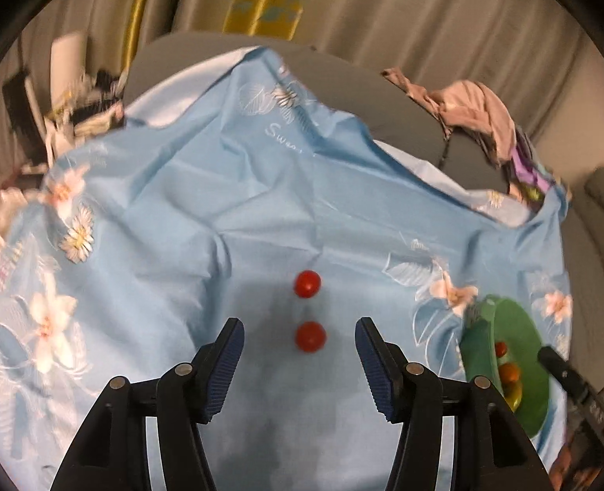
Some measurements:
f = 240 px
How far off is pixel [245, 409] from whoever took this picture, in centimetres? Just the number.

16.0

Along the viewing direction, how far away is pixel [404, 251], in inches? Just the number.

13.3

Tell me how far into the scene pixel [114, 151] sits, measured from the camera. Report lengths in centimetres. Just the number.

28.3

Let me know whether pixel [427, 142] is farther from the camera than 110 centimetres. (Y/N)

N

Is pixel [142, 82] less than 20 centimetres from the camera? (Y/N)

N

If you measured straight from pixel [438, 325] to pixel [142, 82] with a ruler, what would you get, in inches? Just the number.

26.9

